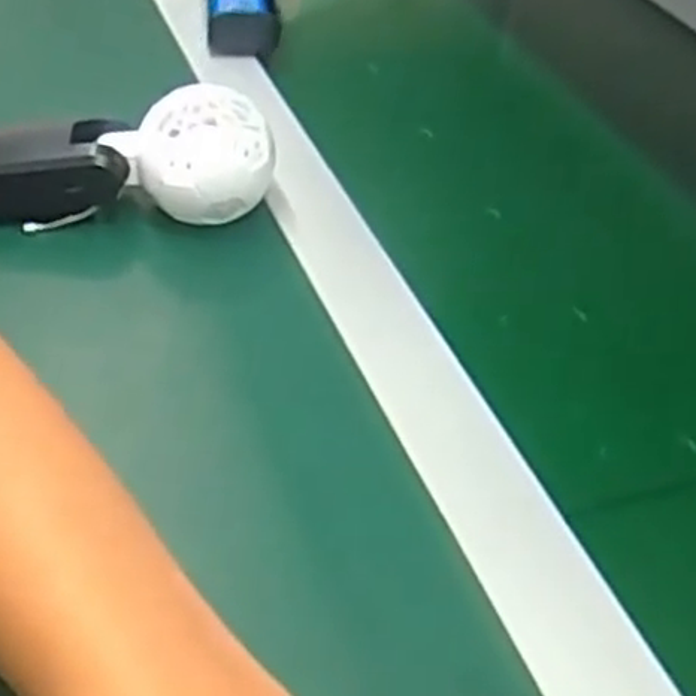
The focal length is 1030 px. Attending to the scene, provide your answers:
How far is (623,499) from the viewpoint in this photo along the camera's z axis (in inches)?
15.33

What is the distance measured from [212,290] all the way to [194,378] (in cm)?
4.5

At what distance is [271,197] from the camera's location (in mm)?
479

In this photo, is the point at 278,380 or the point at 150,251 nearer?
the point at 278,380

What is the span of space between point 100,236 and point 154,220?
0.086ft

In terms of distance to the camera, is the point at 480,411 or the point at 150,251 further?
the point at 150,251

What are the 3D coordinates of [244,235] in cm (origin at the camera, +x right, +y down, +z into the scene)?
(-4.9, -5.3, 47.7)

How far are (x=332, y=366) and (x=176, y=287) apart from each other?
0.285ft

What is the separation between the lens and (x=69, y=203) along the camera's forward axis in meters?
0.459

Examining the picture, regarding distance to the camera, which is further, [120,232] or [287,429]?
[120,232]

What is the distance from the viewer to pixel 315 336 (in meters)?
0.424

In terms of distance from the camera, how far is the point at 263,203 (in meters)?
0.482

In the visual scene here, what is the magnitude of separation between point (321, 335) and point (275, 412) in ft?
0.122

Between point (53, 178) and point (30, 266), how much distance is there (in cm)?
4.1

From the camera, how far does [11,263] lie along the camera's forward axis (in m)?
0.455

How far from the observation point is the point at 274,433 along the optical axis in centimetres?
41.2

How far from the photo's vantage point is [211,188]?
1.454 ft

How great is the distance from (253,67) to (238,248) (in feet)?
0.526

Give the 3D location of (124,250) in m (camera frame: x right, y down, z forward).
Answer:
(-0.103, -0.045, 0.468)

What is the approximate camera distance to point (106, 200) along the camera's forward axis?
1.513 feet

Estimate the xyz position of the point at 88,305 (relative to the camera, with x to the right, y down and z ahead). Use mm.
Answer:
(-113, -18, 444)
